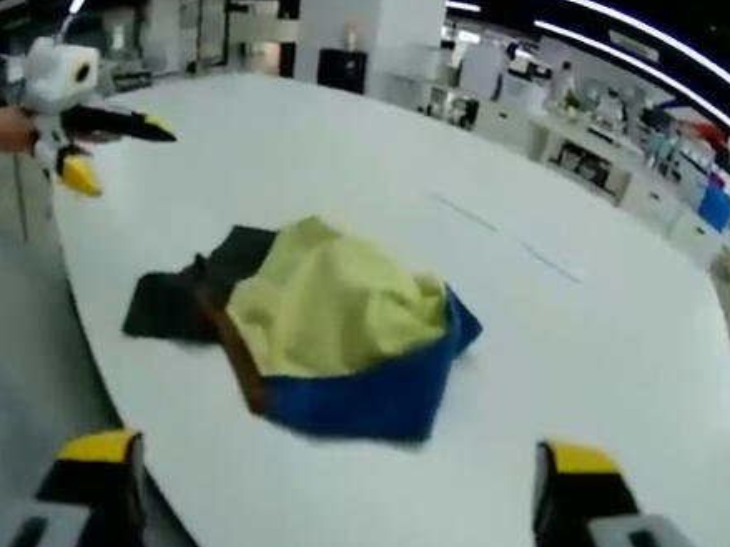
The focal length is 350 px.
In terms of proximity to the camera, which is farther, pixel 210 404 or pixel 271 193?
pixel 271 193

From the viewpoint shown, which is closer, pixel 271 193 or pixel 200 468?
pixel 200 468

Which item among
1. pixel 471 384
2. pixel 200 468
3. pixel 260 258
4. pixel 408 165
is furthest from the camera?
pixel 408 165

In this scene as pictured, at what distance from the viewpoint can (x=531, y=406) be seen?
0.986 feet

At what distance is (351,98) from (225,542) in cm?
140.8

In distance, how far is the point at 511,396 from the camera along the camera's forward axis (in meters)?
0.307

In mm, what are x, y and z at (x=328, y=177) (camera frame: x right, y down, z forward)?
(-65, -177, 620)

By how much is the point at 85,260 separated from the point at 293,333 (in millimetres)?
314

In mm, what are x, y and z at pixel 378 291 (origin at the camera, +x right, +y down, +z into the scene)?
(11, 15, 289)

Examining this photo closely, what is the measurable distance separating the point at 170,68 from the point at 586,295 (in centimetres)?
638.3

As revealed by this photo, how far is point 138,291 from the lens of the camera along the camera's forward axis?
0.327 m

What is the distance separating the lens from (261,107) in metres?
1.009

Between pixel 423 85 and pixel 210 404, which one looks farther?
pixel 423 85

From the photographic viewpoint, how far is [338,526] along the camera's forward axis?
0.196 metres

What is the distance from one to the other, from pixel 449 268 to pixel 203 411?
0.342m

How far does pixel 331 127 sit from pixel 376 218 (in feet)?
1.630

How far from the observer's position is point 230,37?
4802 mm

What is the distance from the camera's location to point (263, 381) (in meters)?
0.275

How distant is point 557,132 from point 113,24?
6085 mm

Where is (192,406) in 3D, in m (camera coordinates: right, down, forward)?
(-0.140, 0.110, 0.246)

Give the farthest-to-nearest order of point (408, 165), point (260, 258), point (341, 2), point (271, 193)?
point (341, 2) → point (408, 165) → point (271, 193) → point (260, 258)

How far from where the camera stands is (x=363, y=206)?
0.549 meters

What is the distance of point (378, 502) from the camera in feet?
0.704
